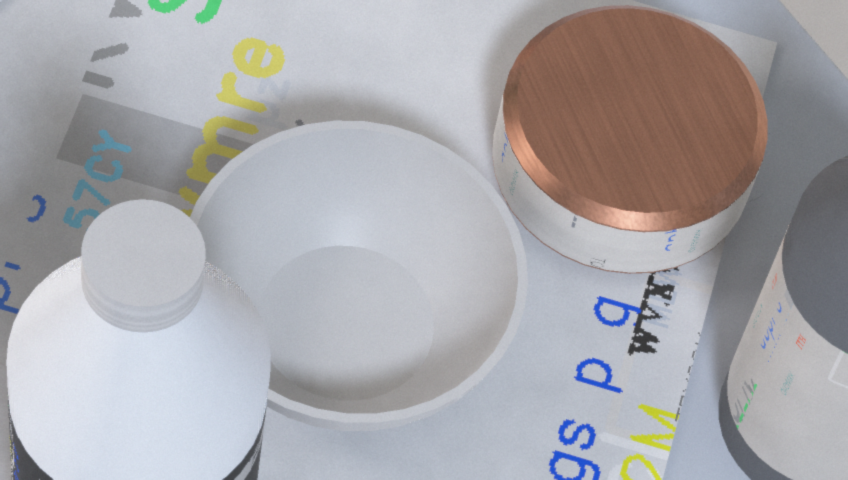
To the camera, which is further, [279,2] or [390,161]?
[279,2]

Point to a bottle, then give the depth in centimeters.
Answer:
(138, 360), 70.6 centimeters

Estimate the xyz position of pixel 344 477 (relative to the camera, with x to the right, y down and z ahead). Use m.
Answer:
(-0.024, 0.072, 0.867)

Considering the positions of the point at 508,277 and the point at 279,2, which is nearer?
the point at 508,277

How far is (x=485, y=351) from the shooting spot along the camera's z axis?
0.865 m

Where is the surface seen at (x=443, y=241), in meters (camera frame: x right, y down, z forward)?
(0.006, 0.000, 0.896)

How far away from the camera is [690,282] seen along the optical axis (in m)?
0.915

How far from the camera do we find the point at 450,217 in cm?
89.3

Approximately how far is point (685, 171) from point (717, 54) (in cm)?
4.7

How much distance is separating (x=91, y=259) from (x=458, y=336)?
0.215 metres

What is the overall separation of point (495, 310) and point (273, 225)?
7.6 centimetres

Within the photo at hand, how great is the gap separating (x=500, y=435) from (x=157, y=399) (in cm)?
19.1

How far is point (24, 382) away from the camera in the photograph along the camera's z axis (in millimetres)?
727

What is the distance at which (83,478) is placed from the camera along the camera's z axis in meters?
0.729

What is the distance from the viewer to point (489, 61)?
950mm

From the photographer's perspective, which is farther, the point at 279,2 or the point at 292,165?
the point at 279,2

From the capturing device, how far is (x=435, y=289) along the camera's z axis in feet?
2.941

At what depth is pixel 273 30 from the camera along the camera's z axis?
3.108ft
